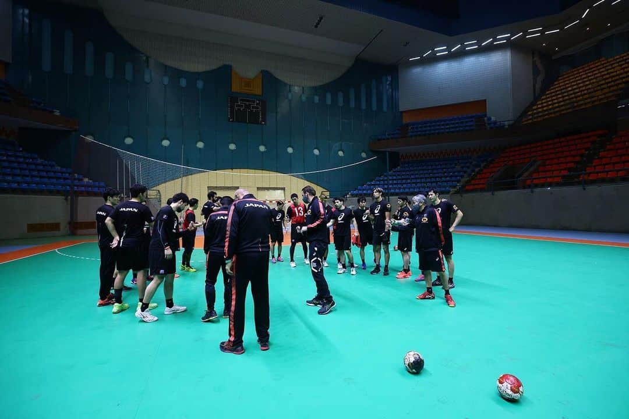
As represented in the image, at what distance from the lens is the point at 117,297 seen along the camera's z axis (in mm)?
5375

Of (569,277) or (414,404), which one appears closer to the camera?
(414,404)

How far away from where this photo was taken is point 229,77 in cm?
2455

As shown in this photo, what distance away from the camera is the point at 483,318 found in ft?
15.8

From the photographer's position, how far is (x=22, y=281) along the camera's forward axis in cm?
738

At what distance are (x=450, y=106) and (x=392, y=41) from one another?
889cm

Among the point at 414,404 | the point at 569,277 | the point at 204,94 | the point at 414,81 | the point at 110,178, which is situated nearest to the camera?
the point at 414,404

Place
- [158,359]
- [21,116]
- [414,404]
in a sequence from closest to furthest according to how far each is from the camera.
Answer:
1. [414,404]
2. [158,359]
3. [21,116]

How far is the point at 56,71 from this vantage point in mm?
19969

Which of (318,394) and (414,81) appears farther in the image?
(414,81)

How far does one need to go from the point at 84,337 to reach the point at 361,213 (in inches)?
271

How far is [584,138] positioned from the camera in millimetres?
21328

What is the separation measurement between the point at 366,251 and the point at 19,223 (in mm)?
17974

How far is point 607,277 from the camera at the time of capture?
7004mm

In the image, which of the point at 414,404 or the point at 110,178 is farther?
the point at 110,178

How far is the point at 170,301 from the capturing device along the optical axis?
525 centimetres

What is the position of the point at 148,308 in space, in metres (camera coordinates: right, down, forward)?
(-2.84, 1.70, 5.23)

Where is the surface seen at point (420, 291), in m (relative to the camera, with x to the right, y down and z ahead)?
(2.24, 1.73, 6.45)

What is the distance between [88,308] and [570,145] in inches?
1107

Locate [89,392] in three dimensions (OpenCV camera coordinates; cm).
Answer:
(-220, 179, 298)

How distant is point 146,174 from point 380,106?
22077mm

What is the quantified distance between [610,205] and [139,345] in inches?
821

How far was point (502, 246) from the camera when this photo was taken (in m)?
12.5
